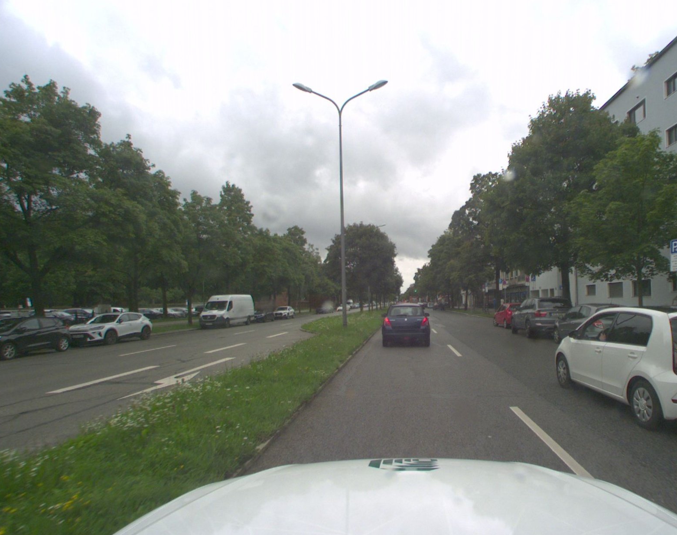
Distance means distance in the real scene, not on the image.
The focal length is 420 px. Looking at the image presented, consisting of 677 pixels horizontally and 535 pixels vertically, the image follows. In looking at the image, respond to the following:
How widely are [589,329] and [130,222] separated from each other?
22637 millimetres

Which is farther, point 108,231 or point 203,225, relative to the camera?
point 203,225

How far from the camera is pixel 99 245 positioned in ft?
66.7

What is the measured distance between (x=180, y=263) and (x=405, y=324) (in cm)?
1898

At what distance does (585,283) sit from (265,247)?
1320 inches

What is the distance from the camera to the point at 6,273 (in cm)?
6041

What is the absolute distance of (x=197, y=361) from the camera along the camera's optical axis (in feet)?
39.9

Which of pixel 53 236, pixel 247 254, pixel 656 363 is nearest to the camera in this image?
pixel 656 363

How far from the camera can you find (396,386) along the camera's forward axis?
289 inches

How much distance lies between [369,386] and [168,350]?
1083 cm

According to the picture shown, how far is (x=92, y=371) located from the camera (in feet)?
37.1

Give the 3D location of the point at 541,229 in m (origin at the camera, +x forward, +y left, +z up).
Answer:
(21.85, -11.14, 2.06)

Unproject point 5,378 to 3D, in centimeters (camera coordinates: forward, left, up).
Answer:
(1085, 762, -260)

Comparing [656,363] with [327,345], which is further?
[327,345]

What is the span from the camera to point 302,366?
8.00 meters

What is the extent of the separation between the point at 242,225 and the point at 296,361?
113ft

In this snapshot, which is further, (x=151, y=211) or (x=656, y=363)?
(x=151, y=211)

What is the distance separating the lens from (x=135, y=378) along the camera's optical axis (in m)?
9.44

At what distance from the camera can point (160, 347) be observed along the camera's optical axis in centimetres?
1814

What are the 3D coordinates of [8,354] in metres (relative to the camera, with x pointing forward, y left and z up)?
(15.92, 11.06, -3.02)

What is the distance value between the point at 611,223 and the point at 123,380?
16077mm

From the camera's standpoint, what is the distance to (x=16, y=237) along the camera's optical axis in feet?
70.8

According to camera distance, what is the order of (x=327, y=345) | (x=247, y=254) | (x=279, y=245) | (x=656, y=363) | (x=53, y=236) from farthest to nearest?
1. (x=279, y=245)
2. (x=247, y=254)
3. (x=53, y=236)
4. (x=327, y=345)
5. (x=656, y=363)
